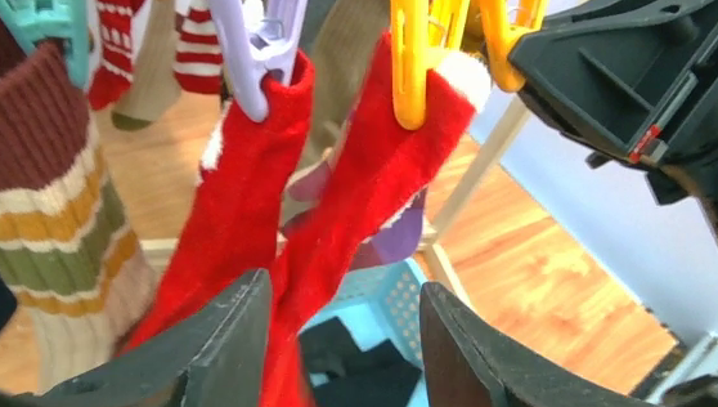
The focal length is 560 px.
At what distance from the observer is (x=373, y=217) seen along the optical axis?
0.548 feet

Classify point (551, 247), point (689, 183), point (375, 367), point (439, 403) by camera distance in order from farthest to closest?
point (551, 247) → point (375, 367) → point (689, 183) → point (439, 403)

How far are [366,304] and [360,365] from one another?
89mm

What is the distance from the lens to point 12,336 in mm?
496

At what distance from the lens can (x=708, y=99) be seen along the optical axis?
26.6cm

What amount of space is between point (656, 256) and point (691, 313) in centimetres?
9.9

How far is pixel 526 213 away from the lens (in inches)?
35.09

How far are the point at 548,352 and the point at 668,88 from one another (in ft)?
1.709

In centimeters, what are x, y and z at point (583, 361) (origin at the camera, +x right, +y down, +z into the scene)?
(29.1, 20.5, 71.9)

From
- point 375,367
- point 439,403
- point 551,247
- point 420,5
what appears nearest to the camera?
point 439,403

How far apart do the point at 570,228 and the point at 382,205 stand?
0.870 m

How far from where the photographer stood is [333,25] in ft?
1.256

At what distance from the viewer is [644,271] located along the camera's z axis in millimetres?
891

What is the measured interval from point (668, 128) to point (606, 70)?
48 millimetres

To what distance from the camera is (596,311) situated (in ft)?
2.598

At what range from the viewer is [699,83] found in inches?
10.49

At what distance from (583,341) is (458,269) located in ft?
0.631

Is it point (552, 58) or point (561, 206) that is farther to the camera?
point (561, 206)

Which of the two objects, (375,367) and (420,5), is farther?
(375,367)

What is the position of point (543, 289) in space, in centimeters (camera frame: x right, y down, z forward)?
(26.0, 12.1, 78.4)

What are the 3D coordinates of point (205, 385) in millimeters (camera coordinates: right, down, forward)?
(-23, 28, 82)

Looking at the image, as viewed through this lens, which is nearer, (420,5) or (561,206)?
(420,5)

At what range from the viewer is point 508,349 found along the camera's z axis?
95mm
